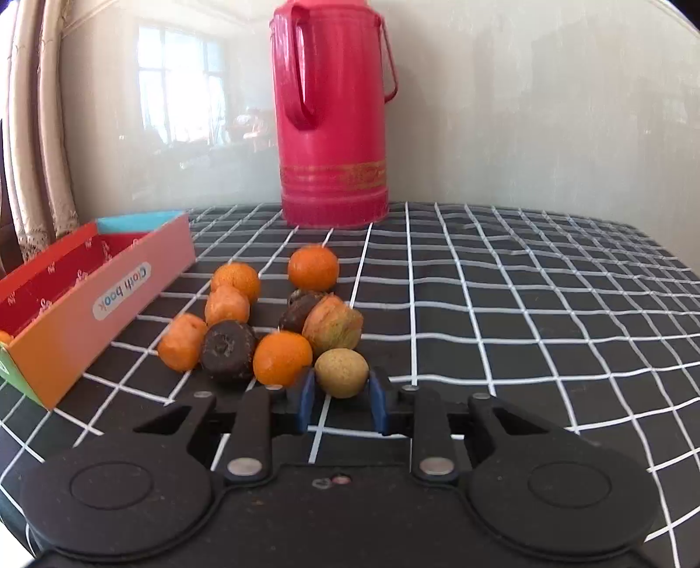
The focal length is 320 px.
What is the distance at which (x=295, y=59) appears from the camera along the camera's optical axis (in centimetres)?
27.3

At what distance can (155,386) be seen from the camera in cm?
17.4

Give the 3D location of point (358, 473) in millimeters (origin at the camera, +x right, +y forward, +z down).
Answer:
(3, 56, 34)

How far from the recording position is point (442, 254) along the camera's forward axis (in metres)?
0.32

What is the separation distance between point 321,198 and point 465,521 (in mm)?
374

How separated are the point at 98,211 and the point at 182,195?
0.890 feet

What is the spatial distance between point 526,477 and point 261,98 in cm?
56.5

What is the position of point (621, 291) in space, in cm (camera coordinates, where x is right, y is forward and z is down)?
(28.4, 23.8, -0.4)

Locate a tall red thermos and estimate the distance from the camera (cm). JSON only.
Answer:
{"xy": [330, 114], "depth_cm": 32.7}

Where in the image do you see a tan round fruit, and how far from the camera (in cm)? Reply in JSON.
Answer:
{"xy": [341, 373], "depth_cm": 13.5}

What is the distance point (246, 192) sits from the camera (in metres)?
0.54

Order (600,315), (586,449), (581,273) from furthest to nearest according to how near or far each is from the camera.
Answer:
(581,273)
(600,315)
(586,449)

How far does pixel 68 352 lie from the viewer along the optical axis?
6.45 inches

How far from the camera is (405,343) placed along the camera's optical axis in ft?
0.66

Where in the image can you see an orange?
(4, 337)

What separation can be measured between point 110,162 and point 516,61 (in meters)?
0.80

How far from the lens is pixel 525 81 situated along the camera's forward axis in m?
0.37

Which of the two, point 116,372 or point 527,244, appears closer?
point 116,372

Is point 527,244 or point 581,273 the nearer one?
point 581,273

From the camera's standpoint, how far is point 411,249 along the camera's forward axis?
32.7 cm
